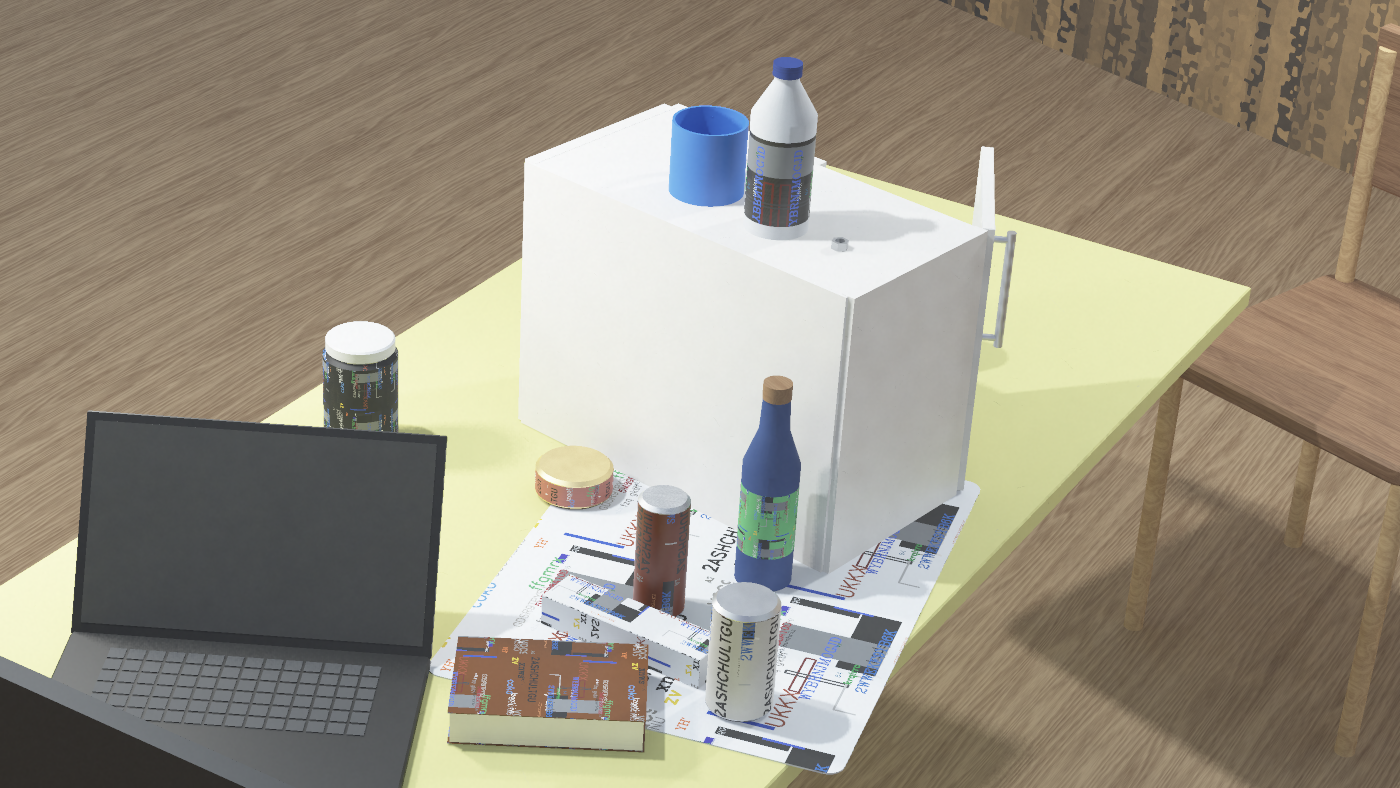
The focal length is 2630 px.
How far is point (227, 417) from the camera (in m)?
4.246
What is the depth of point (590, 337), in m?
2.873
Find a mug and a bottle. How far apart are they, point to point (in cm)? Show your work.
Mug: at (708, 155), depth ≈ 274.2 cm
Bottle: at (769, 493), depth ≈ 266.4 cm
Gap in the image plane ≈ 35.4 cm
Depth gap = 274.2 − 266.4 = 7.8 cm
Straight-line distance = √(gap in the image plane² + depth gap²) = √(35.4² + 7.8²) = 36.2 cm
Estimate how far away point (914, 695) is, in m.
3.680
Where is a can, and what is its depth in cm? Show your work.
Location: (743, 651)
Opposite edges: (736, 721), (748, 582)
Size in pixels = √((748 − 736)² + (721 − 582)²) = 140 px
Actual size ≈ 13.5 cm
Distance from the camera = focal length × actual size ÷ size in pixels = 2630 × 13.5 ÷ 140 = 253.6 cm
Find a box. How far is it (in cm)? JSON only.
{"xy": [628, 625], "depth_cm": 259.4}
